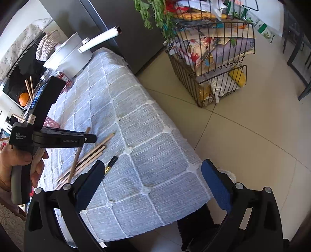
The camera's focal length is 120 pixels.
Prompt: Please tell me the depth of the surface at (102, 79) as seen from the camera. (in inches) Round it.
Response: Depth: 13 inches.

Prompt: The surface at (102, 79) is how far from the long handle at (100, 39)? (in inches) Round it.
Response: Approximately 8 inches.

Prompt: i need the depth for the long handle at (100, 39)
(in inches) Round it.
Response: It's roughly 13 inches from the lens.

